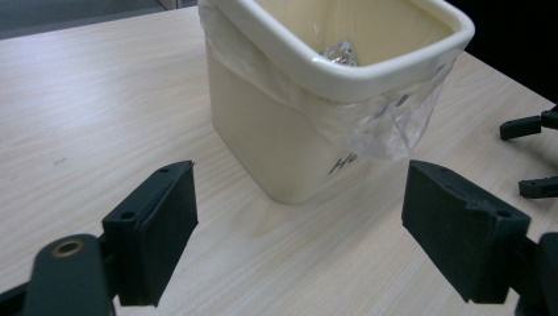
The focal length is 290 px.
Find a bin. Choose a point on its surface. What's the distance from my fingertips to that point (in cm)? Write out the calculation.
Where the fingertips would meet: pixel (303, 177), depth ≈ 11.4 cm
Bin: pixel (312, 115), depth ≈ 16.1 cm
Forward = object depth − fingertip depth = 16.1 − 11.4 = 4.7 cm
Right of the fingertips ≈ 0.9 cm
Down from the fingertips ≈ -3.2 cm
Distance = √(forward² + right² + down²) = √(4.7² + 0.9² + (-3.2)²) = 5.8 cm
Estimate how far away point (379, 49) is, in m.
0.268
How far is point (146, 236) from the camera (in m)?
0.066
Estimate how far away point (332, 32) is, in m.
0.302
